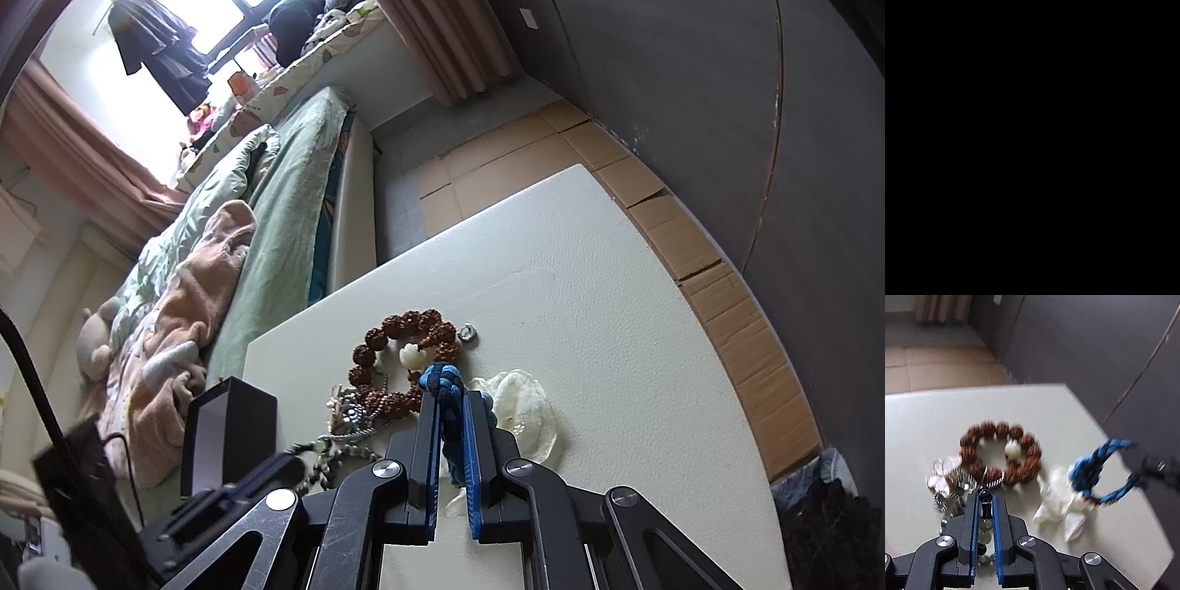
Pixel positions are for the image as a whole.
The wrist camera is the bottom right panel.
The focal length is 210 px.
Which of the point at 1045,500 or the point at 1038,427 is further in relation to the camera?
the point at 1038,427

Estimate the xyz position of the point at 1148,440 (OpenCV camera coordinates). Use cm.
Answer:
(37.3, -0.7, 60.4)

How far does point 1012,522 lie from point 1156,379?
2.089ft

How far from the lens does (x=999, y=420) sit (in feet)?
0.890

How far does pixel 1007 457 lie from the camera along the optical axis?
231mm

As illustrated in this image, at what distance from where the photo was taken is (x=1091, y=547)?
0.687ft

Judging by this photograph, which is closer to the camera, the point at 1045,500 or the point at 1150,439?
the point at 1045,500

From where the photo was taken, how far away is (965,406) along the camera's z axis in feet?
0.865

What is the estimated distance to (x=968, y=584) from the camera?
6.5 centimetres

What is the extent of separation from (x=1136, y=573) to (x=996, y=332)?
1349 millimetres

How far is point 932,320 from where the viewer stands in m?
1.249

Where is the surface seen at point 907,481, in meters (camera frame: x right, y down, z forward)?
(-0.115, 0.037, 0.171)

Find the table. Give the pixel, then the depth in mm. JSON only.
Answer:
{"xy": [900, 446], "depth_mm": 188}

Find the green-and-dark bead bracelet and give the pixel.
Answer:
(984, 528)

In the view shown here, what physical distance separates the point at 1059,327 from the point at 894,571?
0.940 metres

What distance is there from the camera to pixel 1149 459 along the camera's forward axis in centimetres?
15.6

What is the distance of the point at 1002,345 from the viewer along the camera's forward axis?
1.180 metres

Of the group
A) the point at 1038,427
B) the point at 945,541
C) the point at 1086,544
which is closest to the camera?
the point at 945,541
